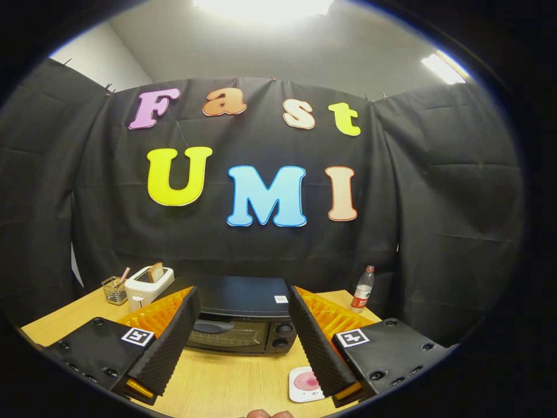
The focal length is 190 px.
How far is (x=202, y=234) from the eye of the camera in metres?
0.737

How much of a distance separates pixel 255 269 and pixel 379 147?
97.8 cm

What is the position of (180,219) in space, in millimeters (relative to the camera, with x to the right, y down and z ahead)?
(-415, 49, 720)

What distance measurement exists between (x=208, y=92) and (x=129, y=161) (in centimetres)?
60.0

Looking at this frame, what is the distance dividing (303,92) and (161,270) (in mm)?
1237

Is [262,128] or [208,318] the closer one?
[208,318]

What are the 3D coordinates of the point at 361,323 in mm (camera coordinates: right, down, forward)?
(52, 74, 80)

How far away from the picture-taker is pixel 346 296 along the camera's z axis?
72.6 cm

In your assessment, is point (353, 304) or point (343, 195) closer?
point (353, 304)

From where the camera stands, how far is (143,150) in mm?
686

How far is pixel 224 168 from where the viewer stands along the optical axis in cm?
77.4

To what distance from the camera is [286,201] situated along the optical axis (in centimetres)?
82.4

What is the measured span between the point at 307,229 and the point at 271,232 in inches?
6.68

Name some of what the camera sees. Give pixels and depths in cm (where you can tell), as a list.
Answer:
- white pop-up toaster (147, 288): 38.6 cm
- small wire mesh basket (114, 290)
- small white square plate (303, 384)
- glass door (239, 327)

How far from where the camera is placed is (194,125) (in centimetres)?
75.2

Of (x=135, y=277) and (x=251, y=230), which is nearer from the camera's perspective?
(x=135, y=277)

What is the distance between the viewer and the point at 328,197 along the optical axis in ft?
2.856

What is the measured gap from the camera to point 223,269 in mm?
749
